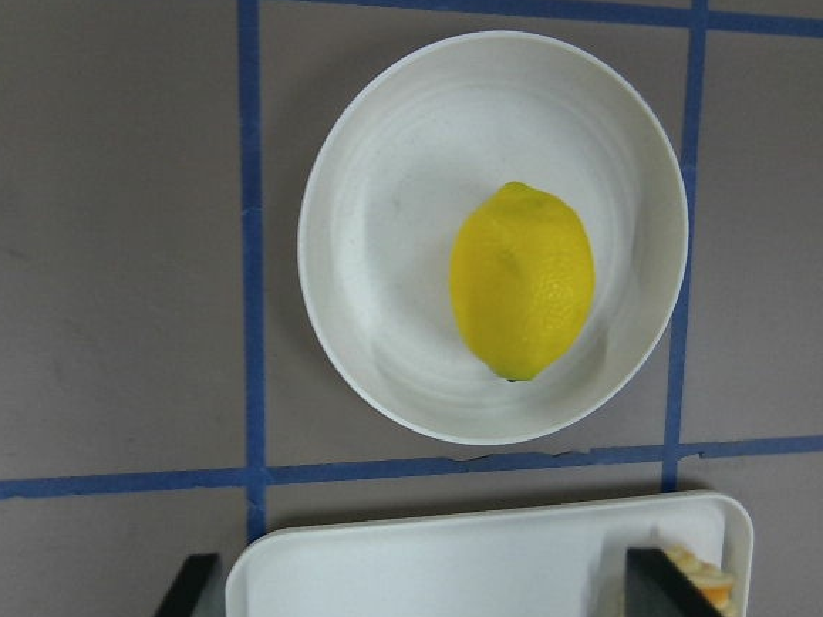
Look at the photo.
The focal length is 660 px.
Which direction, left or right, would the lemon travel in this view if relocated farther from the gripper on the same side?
right
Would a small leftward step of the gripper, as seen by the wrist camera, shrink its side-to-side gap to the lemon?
no
